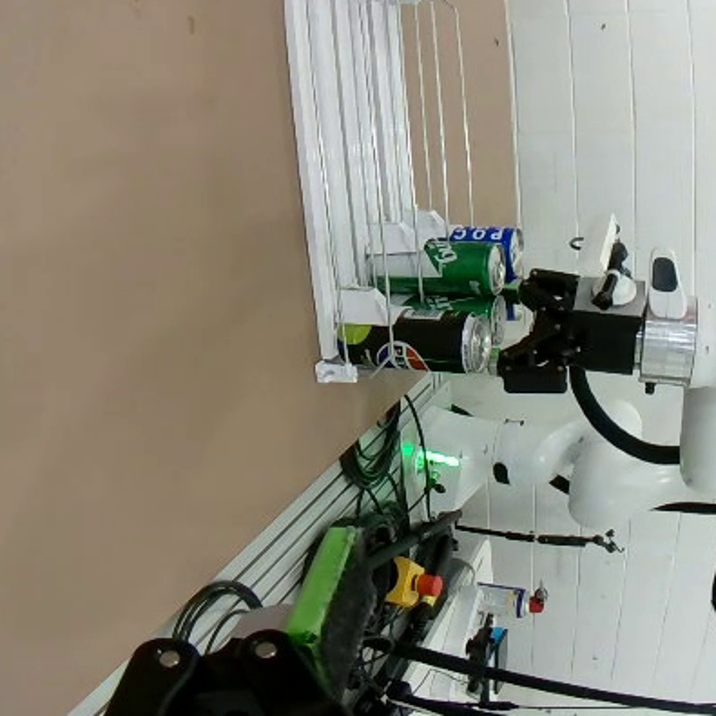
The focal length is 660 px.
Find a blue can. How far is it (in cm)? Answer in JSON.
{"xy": [510, 238], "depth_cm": 67.3}
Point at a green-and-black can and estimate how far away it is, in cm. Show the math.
Pixel: (454, 269)
Endpoints: (374, 265), (504, 269)
Apparent span = √((504 − 374)² + (269 − 265)²) = 130 px
Physical span ≈ 13.0 cm
Depth = focal length × physical span ÷ apparent span = 660 × 13.0 ÷ 130 = 66.0 cm
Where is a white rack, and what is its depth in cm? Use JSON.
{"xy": [352, 17], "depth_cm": 59.5}
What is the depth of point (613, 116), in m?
1.932
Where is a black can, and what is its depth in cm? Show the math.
Pixel: (441, 341)
Endpoints: (341, 341), (492, 341)
Apparent span = 492 − 341 = 151 px
Physical span ≈ 13.7 cm
Depth = focal length × physical span ÷ apparent span = 660 × 13.7 ÷ 151 = 59.9 cm
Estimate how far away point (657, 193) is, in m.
1.940
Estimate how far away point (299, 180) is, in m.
0.552
